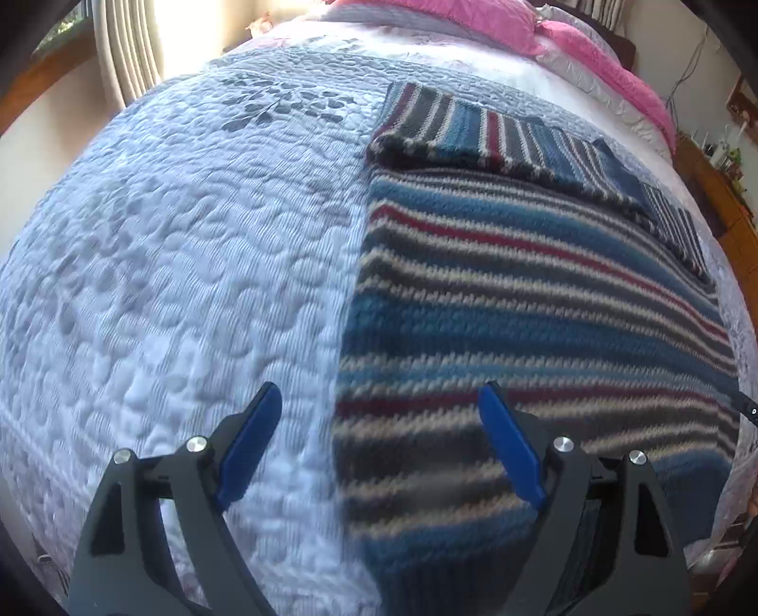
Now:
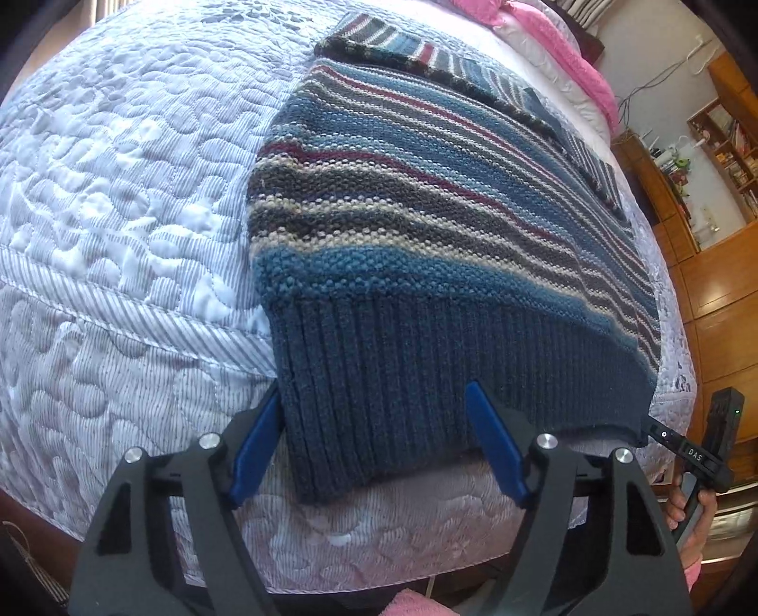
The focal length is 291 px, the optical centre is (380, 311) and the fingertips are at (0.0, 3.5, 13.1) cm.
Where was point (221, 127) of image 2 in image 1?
[280, 340]
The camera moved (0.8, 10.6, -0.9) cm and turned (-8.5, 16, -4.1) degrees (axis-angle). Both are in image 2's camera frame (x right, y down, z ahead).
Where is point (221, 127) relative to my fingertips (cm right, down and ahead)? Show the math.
Match in image 1: (280, 340)
Lens distortion: too large to triangulate
Estimated depth: about 13.6 cm
Right of the camera: about -10.0 cm
Down from the camera: about -11.7 cm
From the fingertips = (right, down, depth) - fingertips = (-10.0, -11.7, 13.6) - (0.0, 3.5, 13.1) = (-10.0, -15.2, 0.5) cm
If I closed now, would that point be between the fingertips? no
